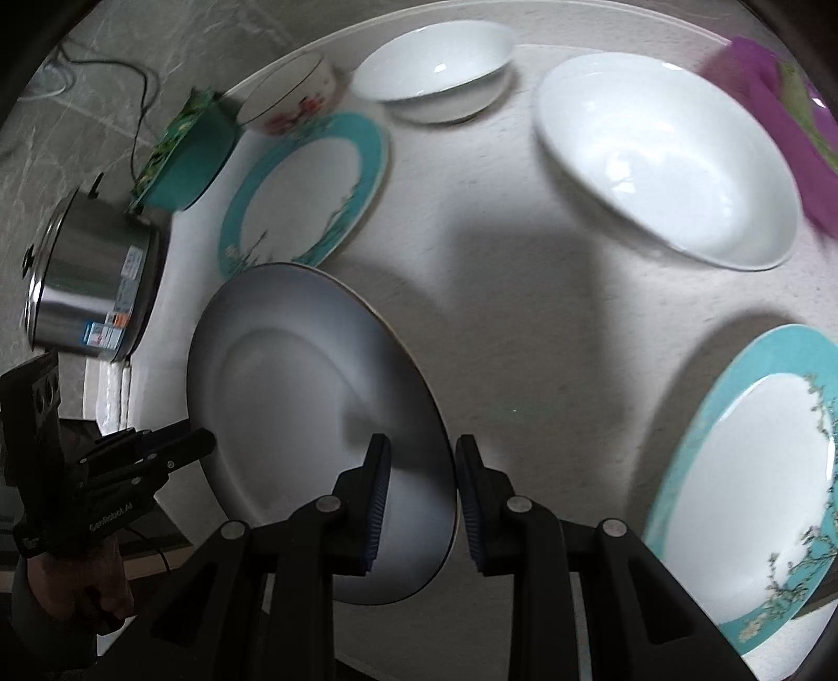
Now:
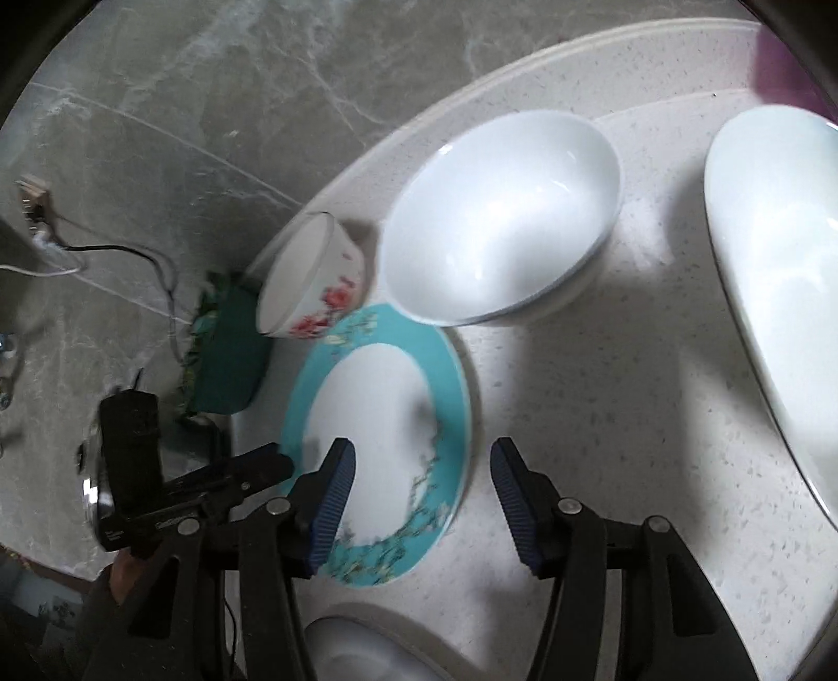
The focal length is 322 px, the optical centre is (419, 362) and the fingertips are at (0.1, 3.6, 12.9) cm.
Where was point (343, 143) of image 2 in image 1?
[352, 8]
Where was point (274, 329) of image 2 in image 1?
[252, 119]
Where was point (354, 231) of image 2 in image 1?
[334, 68]
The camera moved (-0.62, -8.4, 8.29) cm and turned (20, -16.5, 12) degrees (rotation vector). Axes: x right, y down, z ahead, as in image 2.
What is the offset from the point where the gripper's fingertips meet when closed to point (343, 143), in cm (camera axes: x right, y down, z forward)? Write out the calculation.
Match in image 1: (352, 8)
Lens distortion: too large to triangulate
Depth ~ 21.3 cm
Right of the camera ~ -6.2 cm
Down from the camera ~ -17.9 cm
From the fingertips = (right, down, depth) - fingertips = (-6.2, -17.9, 21.3) - (0.1, 3.6, 12.9) = (-6.3, -21.5, 8.4) cm
Between the fingers? no
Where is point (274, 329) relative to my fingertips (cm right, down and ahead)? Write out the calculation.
Match in image 1: (252, 119)
Lens distortion: too large to triangulate
Depth ~ 22.2 cm
Right of the camera ~ -10.9 cm
Down from the camera ~ -2.5 cm
From the fingertips = (right, down, depth) - fingertips = (-10.9, -2.5, 22.2) - (0.1, 3.6, 12.9) = (-11.0, -6.1, 9.3) cm
Between the fingers? no
